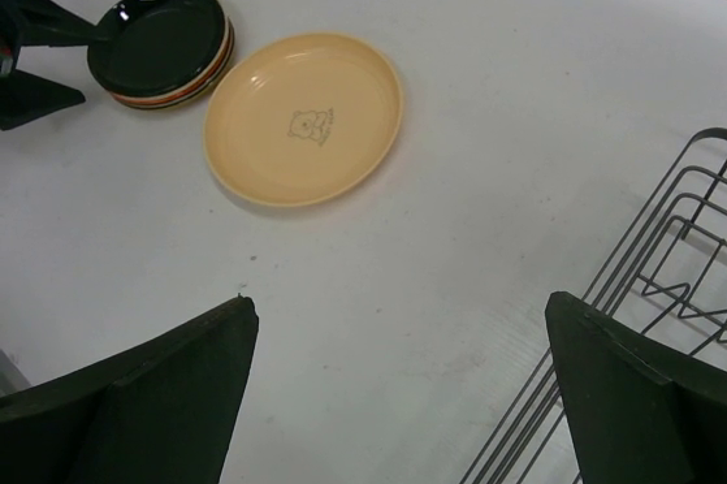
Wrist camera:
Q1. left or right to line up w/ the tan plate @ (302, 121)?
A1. left

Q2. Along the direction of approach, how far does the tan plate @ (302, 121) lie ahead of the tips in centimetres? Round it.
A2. 34

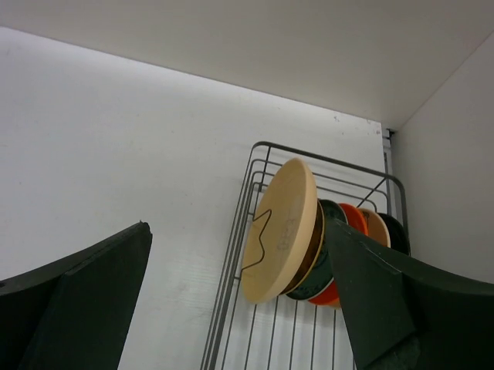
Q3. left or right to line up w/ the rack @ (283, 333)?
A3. right

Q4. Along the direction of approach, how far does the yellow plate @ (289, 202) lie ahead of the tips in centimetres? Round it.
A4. 16

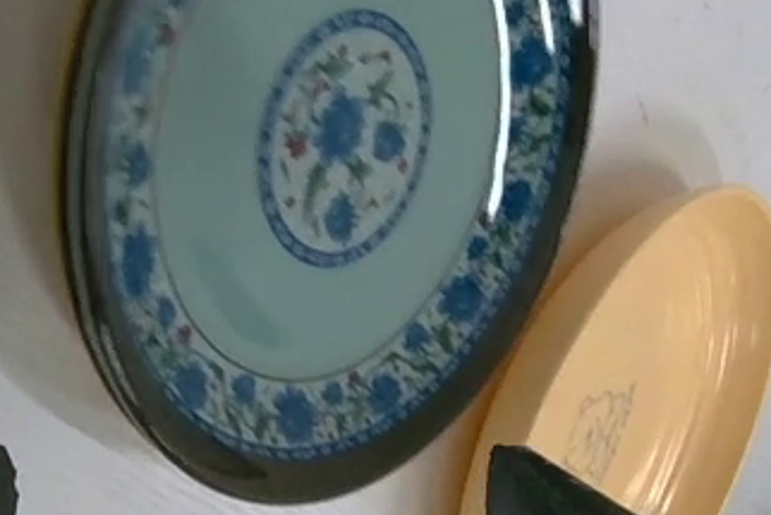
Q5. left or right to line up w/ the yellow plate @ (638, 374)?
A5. right

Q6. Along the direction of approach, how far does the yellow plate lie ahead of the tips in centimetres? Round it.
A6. 14

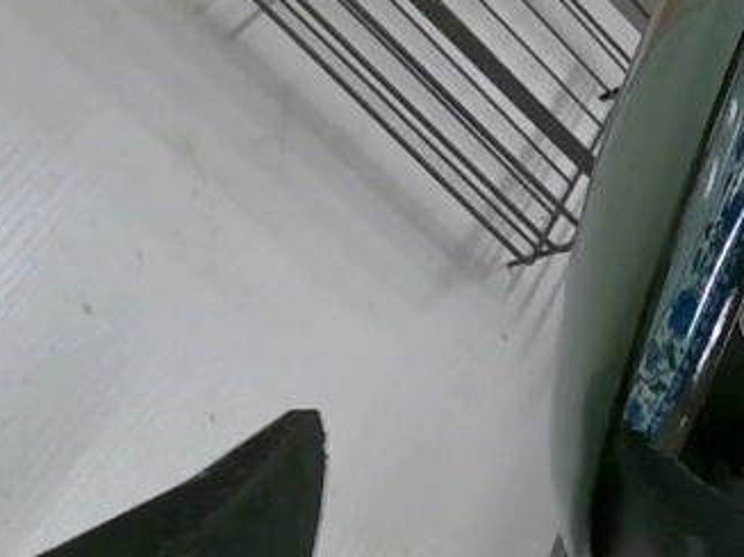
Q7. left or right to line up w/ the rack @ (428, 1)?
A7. left

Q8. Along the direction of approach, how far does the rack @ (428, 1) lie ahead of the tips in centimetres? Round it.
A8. 25

